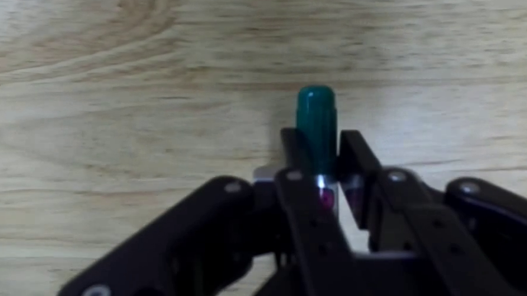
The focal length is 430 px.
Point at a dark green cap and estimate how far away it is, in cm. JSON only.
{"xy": [317, 112], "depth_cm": 17.1}
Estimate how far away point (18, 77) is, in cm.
21.3
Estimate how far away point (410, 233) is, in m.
0.097
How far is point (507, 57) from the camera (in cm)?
19.8
